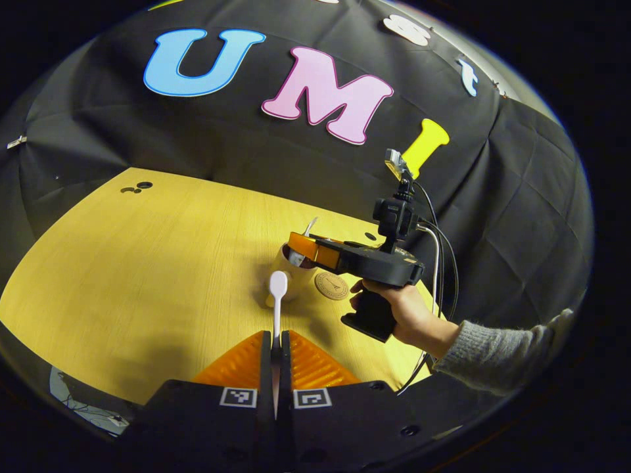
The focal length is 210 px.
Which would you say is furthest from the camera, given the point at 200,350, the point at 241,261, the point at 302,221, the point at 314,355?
the point at 302,221

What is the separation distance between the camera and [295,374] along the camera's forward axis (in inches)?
3.16

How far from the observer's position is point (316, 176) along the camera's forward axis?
716mm

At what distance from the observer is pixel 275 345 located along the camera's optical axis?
0.381 ft

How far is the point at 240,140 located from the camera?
1.833 feet

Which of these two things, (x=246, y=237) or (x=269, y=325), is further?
(x=246, y=237)

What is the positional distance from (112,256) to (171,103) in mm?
510

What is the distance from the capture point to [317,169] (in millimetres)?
694

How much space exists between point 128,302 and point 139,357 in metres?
0.107

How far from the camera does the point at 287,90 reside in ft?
1.505

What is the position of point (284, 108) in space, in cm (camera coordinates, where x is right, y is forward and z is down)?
(-6.9, 50.3, -42.4)

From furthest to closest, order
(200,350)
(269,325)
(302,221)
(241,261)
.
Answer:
(302,221), (241,261), (269,325), (200,350)

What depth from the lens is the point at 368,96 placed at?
20.04 inches

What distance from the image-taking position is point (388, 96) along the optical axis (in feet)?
1.665

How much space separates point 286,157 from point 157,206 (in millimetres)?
430

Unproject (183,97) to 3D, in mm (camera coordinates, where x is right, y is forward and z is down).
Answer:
(-346, 385, -463)

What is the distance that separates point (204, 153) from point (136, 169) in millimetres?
290

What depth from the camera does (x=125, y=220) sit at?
0.340m

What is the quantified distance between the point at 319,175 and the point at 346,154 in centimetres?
12.9

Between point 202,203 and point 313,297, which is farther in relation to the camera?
point 202,203

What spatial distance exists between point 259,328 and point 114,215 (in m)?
0.458

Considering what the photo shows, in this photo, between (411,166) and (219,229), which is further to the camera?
(411,166)

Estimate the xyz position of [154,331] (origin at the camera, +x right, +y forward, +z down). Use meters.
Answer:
(-0.227, 0.209, 0.159)
